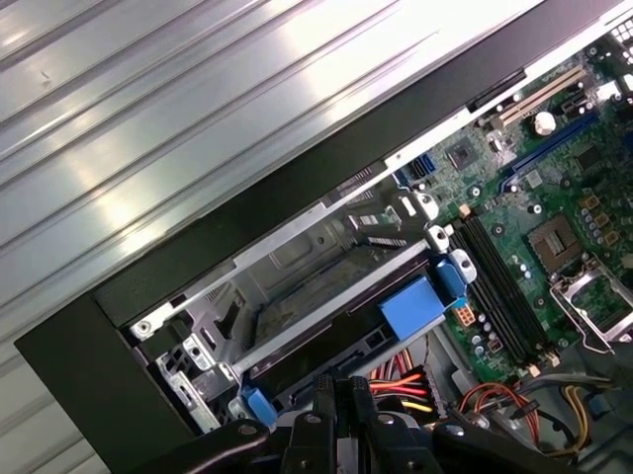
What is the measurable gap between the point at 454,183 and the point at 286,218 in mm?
215

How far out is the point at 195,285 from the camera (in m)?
0.160

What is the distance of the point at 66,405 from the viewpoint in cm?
15.1

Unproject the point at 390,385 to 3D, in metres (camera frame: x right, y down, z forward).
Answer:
(0.031, 0.061, 0.166)

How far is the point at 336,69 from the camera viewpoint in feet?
1.091

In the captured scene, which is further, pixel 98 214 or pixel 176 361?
pixel 98 214

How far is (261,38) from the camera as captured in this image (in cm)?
32.4

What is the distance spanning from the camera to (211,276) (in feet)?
0.527

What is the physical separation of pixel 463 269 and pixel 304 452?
0.121m

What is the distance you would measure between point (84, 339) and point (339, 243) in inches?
8.43

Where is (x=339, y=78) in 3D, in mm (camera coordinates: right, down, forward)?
(20, -140, 333)

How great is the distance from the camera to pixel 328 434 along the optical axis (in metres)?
0.100

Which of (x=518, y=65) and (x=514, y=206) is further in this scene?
(x=514, y=206)

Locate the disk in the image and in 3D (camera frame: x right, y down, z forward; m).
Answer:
(409,306), at (0.043, 0.030, 0.181)

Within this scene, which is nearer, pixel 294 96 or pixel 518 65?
pixel 518 65

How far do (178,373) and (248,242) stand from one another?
6.2cm

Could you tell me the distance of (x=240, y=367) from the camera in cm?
17.7

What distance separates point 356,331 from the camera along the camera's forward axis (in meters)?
0.183
